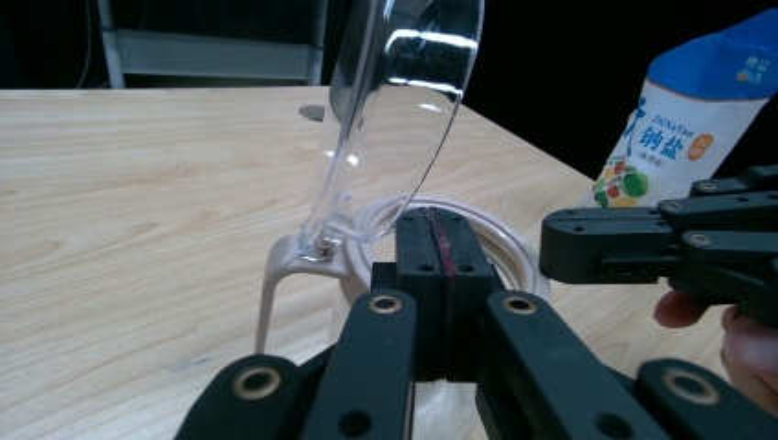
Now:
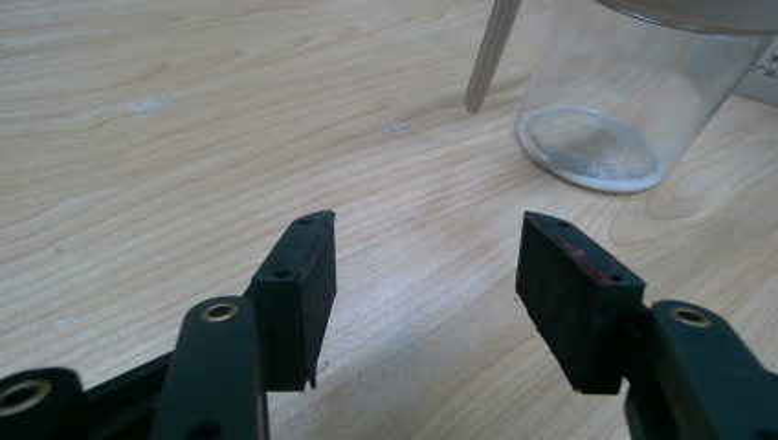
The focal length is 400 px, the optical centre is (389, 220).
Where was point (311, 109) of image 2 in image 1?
[101, 333]
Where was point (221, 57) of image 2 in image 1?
[31, 251]
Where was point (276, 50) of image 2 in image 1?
[104, 242]
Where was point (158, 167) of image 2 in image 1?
out of view
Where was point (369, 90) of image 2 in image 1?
[185, 304]
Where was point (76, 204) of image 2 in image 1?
out of view
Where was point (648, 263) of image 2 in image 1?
out of view
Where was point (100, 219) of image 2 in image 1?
out of view
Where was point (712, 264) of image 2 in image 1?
out of view
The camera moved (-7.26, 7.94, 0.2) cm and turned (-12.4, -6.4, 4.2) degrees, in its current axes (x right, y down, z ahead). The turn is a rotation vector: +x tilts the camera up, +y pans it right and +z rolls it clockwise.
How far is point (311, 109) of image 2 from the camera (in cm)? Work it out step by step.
In image 1: (101, 333)
Lens distortion: small
With the camera's turn undone = (101, 333) rotated by (12.4, 6.4, -4.2) degrees = (178, 256)
Disparity in y = 256 − 109 = 147 px
Pixels from centre = 256 − 220 = 36 px
Depth = (focal length × move down − pixels from centre × move ahead) / disparity = (400 × 7.94 − 36 × 0.2) / 147 = (3176 − 7.2) / 147 = 3168.8 / 147 = 21.6 cm
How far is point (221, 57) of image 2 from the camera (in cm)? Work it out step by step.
In image 1: (31, 251)
Lens distortion: small
With the camera's turn undone = (31, 251) rotated by (12.4, 6.4, -4.2) degrees = (104, 188)
Disparity in y = 188 − 57 = 131 px
Pixels from centre = 188 − 220 = -32 px
Depth = (focal length × move down − pixels from centre × move ahead) / disparity = (400 × 7.94 − (-32) × 0.2) / 131 = (3176 − (-6.4)) / 131 = 3182.4 / 131 = 24.3 cm
